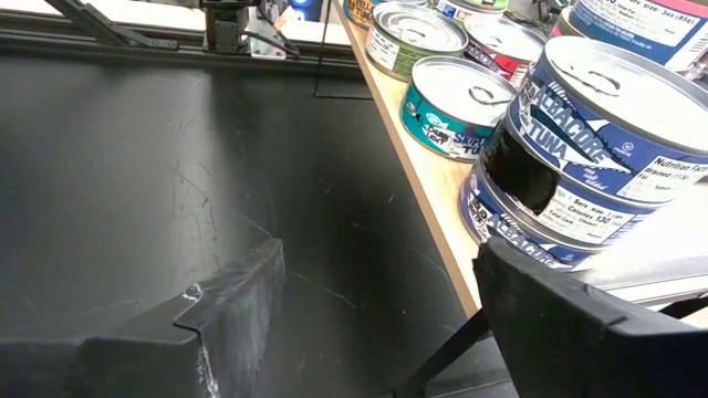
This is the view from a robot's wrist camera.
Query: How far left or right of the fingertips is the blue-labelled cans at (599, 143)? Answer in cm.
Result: right: 8.4
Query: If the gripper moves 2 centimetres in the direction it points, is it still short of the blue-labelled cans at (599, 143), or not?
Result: Yes.
